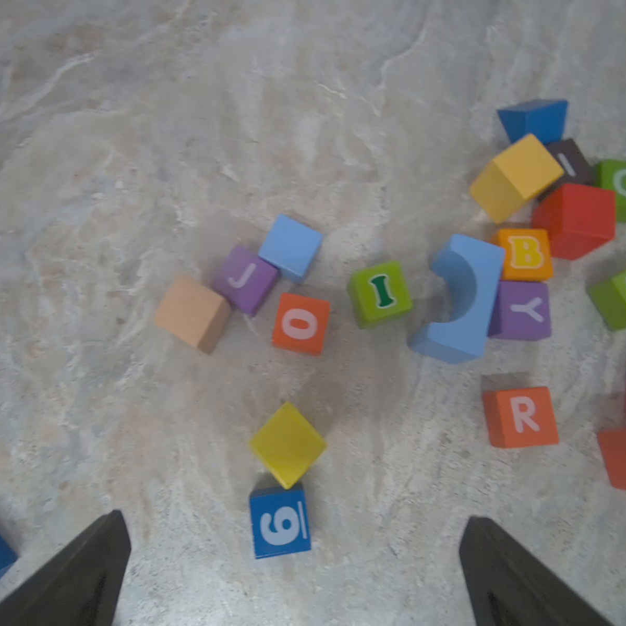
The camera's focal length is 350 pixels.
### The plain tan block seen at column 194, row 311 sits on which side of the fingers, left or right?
Left.

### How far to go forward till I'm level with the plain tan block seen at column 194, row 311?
Around 11.3cm forward.

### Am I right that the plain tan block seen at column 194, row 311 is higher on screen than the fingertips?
Yep.

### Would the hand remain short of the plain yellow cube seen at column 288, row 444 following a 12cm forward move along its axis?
nope

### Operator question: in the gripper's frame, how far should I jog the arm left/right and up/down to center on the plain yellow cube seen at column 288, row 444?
You'd move 0.3cm left and 4.0cm down.

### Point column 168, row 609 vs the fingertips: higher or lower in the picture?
Point column 168, row 609 is lower in the picture.

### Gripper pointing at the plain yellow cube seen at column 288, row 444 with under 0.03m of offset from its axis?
nope

